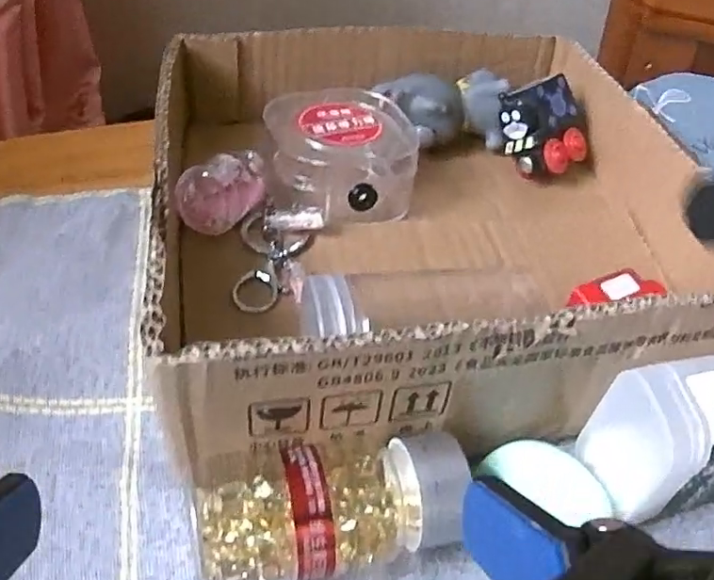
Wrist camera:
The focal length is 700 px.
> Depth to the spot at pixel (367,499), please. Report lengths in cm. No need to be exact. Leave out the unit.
22
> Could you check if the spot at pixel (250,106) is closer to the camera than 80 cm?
Yes
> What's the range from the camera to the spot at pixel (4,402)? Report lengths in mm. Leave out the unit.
259
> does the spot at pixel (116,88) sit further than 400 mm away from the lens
Yes
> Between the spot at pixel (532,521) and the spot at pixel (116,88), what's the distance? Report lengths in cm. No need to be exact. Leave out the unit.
95
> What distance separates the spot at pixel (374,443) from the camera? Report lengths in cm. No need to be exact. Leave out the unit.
24
